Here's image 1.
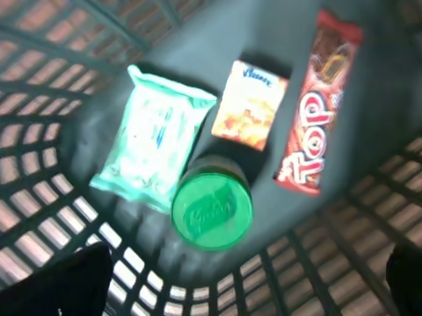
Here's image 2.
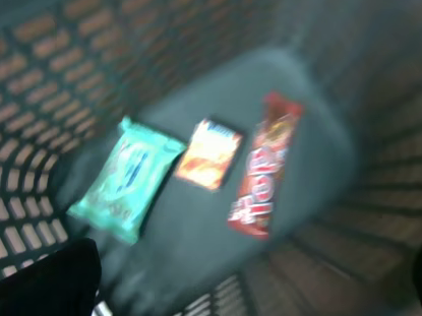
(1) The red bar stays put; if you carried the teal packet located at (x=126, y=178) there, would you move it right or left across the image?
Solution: Right.
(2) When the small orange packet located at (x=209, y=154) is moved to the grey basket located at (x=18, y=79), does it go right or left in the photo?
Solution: Left.
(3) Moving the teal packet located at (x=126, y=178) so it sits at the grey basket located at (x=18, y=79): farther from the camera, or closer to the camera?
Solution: Closer.
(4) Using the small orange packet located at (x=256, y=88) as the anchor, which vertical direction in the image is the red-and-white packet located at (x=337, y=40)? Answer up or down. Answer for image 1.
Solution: Up.
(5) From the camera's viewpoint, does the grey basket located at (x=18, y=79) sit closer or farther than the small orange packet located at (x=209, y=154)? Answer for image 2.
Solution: Closer.
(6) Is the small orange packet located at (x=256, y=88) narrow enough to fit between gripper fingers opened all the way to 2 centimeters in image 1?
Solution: No.
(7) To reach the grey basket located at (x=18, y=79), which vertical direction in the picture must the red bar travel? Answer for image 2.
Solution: Up.
